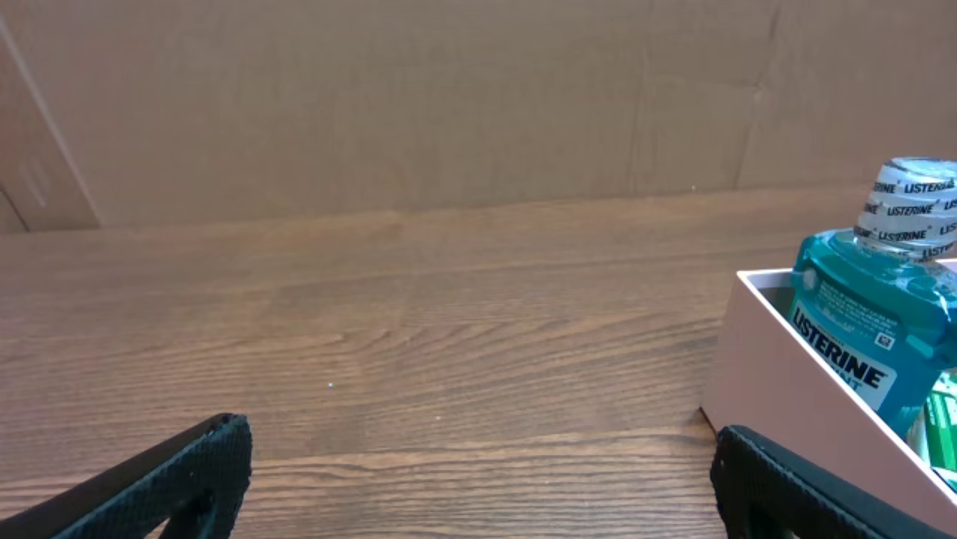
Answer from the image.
Question: How close are the fingertips to the mouthwash bottle, distance-wise?
Answer: 199 millimeters

